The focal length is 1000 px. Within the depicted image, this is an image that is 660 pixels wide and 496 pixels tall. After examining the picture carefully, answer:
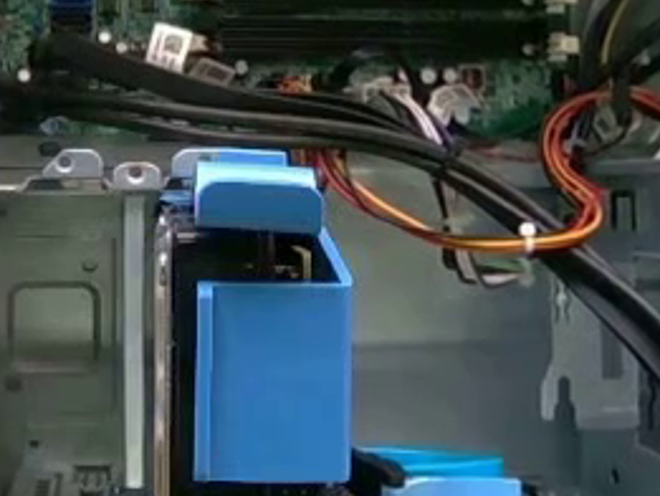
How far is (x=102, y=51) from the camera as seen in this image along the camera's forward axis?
1.056ft

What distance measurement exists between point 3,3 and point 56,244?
99 mm

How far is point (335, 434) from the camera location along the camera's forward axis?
0.13m

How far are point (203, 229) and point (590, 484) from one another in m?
0.34

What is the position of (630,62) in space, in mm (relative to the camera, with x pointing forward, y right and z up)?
(424, 122, 77)

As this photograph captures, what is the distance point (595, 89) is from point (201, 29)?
6.16 inches

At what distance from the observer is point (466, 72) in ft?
1.35

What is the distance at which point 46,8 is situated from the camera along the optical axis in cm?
37.8

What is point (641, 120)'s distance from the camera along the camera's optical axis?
15.96 inches

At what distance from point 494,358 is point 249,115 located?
17.5 centimetres

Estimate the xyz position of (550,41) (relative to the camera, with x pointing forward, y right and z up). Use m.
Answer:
(0.414, 0.088, 0.084)

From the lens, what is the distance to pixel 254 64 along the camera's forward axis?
0.40 m

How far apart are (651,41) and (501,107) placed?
65mm

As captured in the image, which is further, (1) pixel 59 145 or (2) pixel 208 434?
(1) pixel 59 145

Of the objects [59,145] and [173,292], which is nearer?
[173,292]

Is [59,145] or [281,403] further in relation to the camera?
[59,145]

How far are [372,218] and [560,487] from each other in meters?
0.14

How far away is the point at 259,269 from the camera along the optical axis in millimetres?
130

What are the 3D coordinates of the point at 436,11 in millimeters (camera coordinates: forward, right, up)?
(411, 43, 97)

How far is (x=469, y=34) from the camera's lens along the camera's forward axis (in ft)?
1.36

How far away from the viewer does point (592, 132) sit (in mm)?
420
